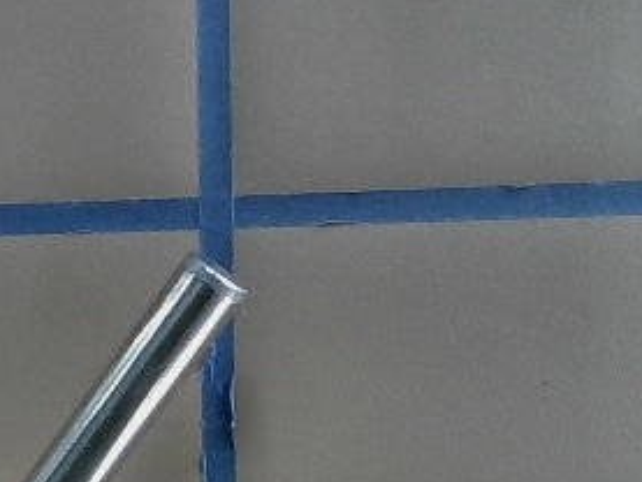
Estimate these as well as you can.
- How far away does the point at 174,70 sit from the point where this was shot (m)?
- Approx. 0.333 m.
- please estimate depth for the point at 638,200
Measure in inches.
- Approx. 13.0 in.
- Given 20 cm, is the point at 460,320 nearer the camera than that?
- No.
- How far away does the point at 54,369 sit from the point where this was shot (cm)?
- Approx. 32.2 cm.
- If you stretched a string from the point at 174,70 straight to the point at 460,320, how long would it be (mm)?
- Approx. 115 mm.
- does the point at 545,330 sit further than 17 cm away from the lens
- Yes.
